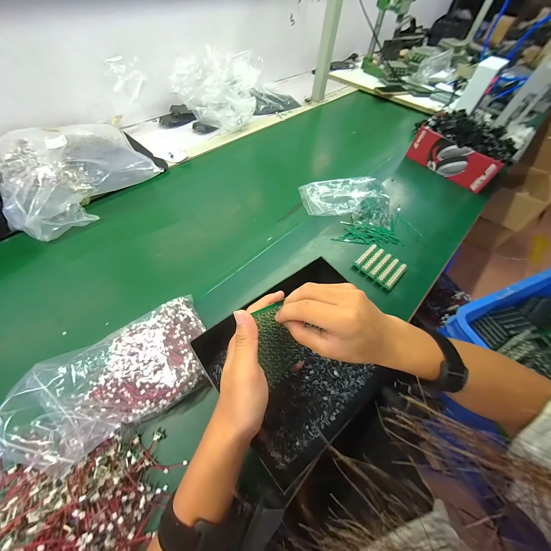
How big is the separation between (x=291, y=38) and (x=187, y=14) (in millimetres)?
508

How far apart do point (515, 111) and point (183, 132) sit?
113.1cm

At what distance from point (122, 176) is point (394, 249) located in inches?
24.12

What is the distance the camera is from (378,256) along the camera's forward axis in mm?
490

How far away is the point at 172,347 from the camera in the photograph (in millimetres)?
315

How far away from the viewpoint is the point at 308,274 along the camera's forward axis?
347mm

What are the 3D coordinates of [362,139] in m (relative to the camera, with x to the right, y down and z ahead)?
(0.471, -0.740, 1.257)

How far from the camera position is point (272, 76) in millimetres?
1045

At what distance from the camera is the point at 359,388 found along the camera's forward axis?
12.54 inches

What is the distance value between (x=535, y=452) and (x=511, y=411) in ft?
0.16

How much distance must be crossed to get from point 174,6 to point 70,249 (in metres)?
0.81

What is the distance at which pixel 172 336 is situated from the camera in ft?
1.06

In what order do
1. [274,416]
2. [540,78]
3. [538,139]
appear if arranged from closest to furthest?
[274,416] < [540,78] < [538,139]

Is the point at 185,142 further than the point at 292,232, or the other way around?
the point at 185,142

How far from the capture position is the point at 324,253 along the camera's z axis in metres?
0.50

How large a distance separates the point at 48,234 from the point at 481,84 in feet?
3.97

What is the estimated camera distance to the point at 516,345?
63.3cm

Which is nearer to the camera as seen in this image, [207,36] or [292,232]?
[292,232]

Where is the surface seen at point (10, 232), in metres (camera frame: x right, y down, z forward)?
(-0.548, -0.088, 0.477)

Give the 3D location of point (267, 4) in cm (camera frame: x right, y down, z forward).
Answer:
(-2.8, -97.3, 83.1)

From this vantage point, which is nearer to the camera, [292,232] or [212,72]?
[292,232]

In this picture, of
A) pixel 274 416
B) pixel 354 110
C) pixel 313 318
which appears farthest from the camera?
pixel 354 110

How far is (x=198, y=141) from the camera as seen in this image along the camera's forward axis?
750 millimetres
